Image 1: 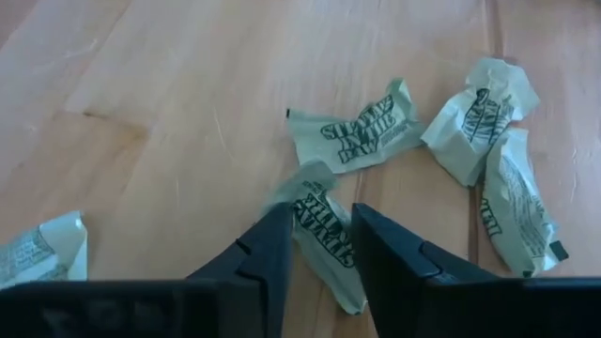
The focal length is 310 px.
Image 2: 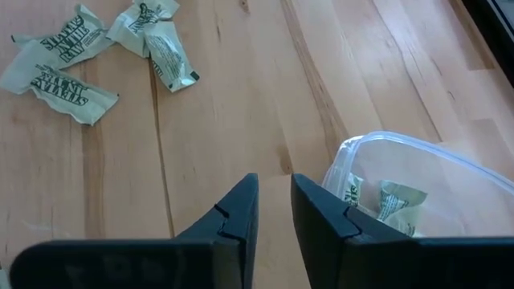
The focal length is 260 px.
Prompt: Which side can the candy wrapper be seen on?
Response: left

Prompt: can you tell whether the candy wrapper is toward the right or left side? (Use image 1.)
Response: right

